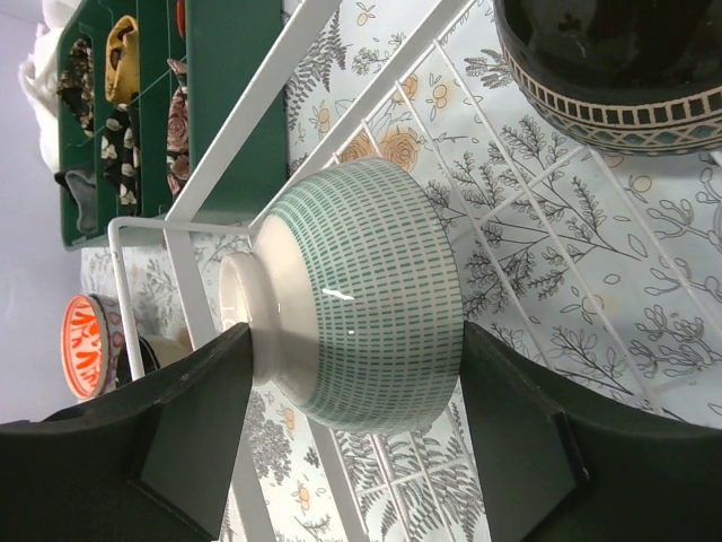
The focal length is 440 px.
in the picture how much farther away pixel (156, 210) is than pixel (562, 324)
Answer:
That's about 167 mm.
How far is pixel (417, 496) from where the picture was taken?
Answer:
263 mm.
How far apart are pixel (156, 210) and pixel (562, 324) in real space, point to point?
Answer:
About 324 mm, straight-line.
From the camera, how far is pixel (309, 84)?
Answer:
Close to 324 mm.
Please compute the straight-line distance between pixel (417, 496) and pixel (309, 84).
Answer:
Somewhere around 288 mm.
